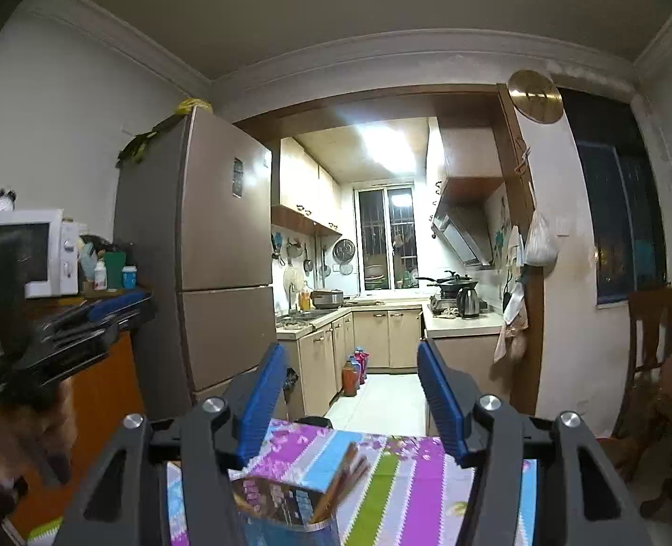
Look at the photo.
Depth of pixel x=518, y=408 from the viewer?
Options: 1.28 m | 0.79 m
1.28 m
Depth of pixel x=355, y=170 from the viewer?
Options: 3.20 m | 1.59 m | 6.42 m
3.20 m
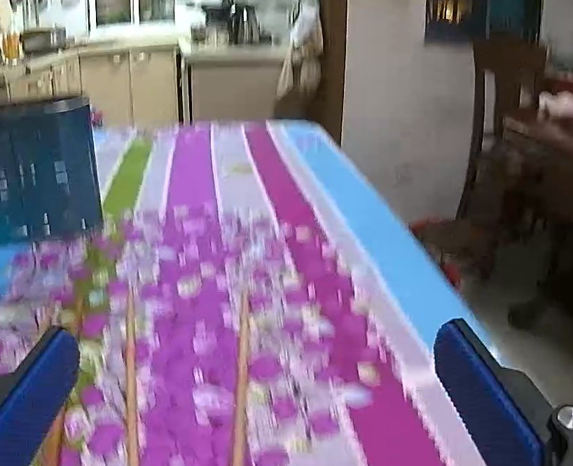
Depth of pixel x=140, y=439 from the viewer?
Options: 0.22 m | 0.06 m | 0.12 m | 0.03 m
0.22 m
Depth of pixel x=115, y=106 from the viewer?
Options: 4.71 m | 2.97 m | 7.47 m
2.97 m
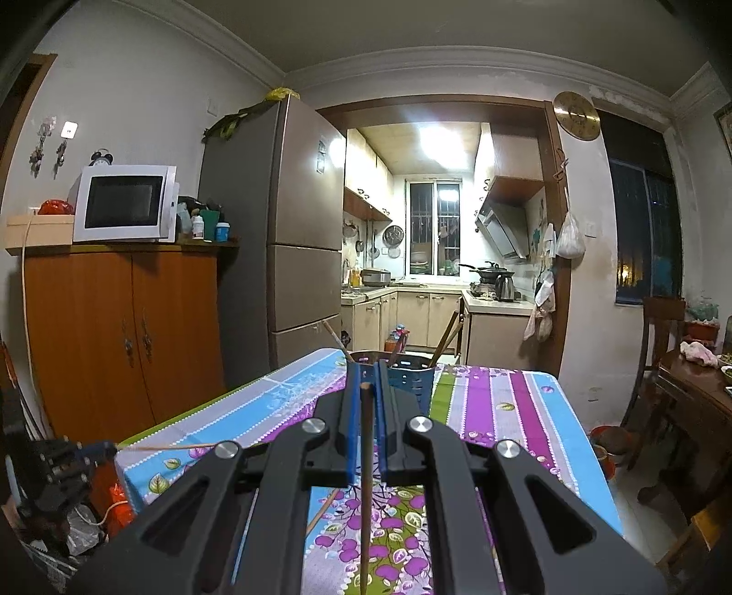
Depth of pixel x=322, y=365 from the viewer?
Options: 0.82 m | 1.25 m | 0.53 m
0.82 m
Depth of pixel x=504, y=171 from the viewer?
Options: 1.03 m | 1.57 m
1.57 m
